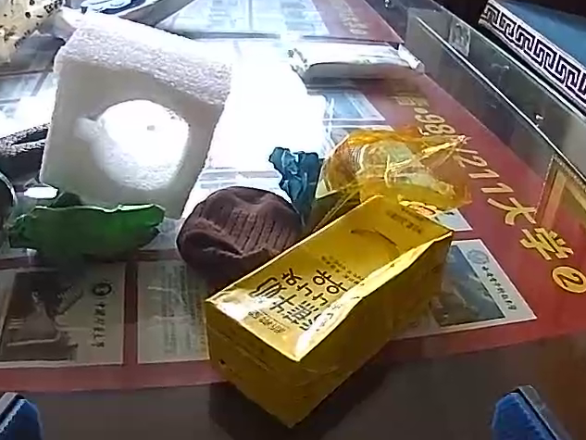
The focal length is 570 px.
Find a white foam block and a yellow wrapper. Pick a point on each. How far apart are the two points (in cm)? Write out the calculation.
White foam block: pixel (109, 146), depth ≈ 28.5 cm
Yellow wrapper: pixel (290, 331), depth ≈ 20.8 cm
Difference in the image plane ≈ 12.1 cm
Depth difference = 28.5 - 20.8 = 7.7 cm
Straight-line distance = √(difference in the image plane² + depth difference²) = √(12.1² + 7.7²) = 14.3 cm
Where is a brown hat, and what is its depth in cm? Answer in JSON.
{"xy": [248, 221], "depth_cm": 31.6}
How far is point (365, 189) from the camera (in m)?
0.288
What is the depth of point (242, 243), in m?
0.303
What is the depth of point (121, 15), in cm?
62.2
